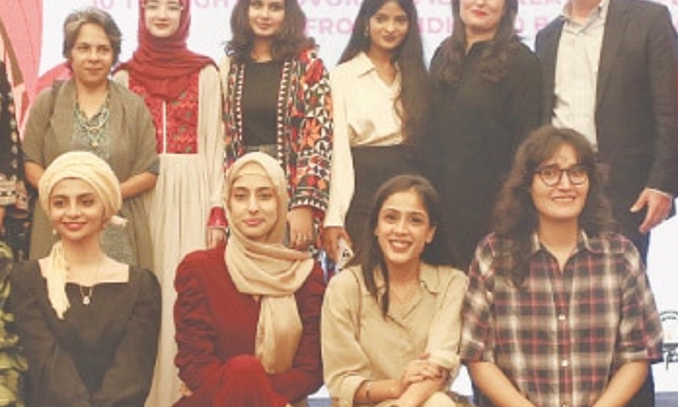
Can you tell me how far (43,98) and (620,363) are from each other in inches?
73.3

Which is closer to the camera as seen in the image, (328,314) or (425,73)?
(328,314)

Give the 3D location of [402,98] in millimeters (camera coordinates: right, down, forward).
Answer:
(183, -306, 3653)

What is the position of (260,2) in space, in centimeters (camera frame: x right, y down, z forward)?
(-23, -59, 366)

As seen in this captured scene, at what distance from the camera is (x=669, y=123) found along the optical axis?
3.60 m

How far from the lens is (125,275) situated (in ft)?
9.60

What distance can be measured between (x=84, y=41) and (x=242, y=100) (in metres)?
0.49

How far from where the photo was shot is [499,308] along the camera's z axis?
9.70 feet

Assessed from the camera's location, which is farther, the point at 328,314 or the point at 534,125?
the point at 534,125

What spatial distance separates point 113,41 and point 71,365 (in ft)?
4.14

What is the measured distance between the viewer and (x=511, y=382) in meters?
2.94

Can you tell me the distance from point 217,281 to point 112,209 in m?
0.32

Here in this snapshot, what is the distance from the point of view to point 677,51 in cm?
366

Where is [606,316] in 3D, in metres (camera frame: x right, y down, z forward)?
(0.62, 0.27, 2.92)

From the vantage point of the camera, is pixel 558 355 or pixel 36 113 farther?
pixel 36 113

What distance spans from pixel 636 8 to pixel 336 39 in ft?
5.48

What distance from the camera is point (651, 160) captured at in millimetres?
3668

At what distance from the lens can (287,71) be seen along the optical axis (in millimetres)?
3678

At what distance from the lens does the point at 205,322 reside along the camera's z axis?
3.00 meters

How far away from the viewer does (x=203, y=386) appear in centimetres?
288

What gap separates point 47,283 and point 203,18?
241 cm
